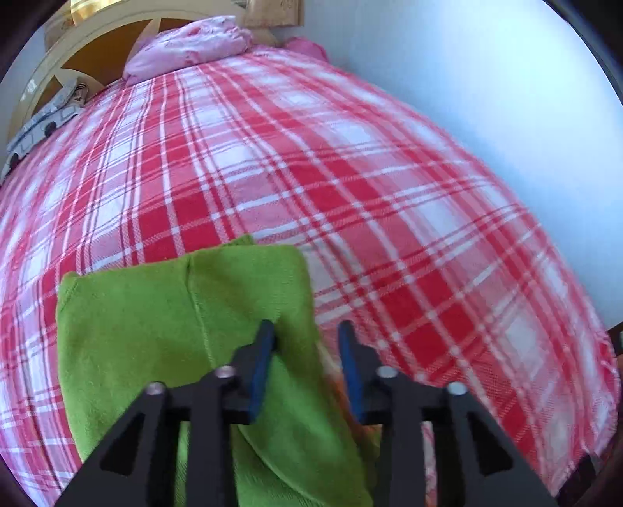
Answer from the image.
Prompt: Where in the image can you see a red-and-white plaid bedspread? If it isn't there, say not visible.
Response: (351, 175)

Prompt: Depth-wise, which is further back, the point at (245, 179) or the point at (131, 369)?
Response: the point at (245, 179)

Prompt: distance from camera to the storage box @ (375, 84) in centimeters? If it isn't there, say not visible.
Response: not visible

